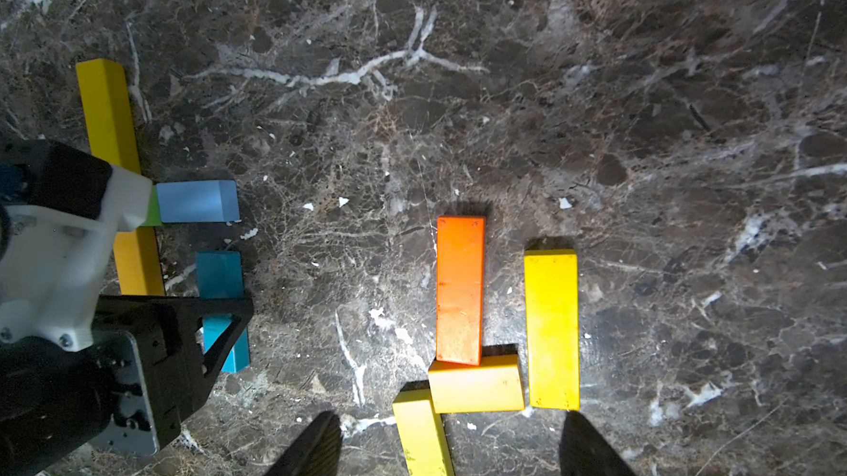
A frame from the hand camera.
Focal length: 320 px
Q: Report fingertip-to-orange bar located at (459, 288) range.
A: 110 millimeters
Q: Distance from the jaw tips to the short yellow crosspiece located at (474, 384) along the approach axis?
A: 85 millimeters
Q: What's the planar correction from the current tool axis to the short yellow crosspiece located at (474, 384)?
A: Right: 16 millimeters, down: 85 millimeters
